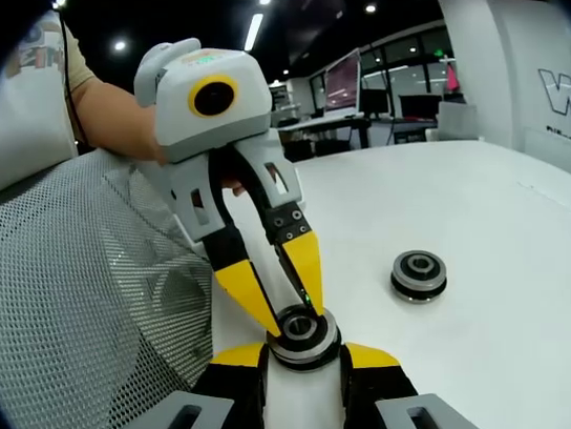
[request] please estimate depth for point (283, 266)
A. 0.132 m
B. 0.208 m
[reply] A.
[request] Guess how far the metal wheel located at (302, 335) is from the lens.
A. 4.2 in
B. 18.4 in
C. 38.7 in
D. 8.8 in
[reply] A.
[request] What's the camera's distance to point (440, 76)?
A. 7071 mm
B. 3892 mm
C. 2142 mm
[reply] C.
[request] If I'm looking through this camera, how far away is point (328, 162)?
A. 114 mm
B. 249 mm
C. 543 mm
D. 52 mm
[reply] C.
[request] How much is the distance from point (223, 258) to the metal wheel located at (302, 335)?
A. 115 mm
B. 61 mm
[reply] B.
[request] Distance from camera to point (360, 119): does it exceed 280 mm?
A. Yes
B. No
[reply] A.
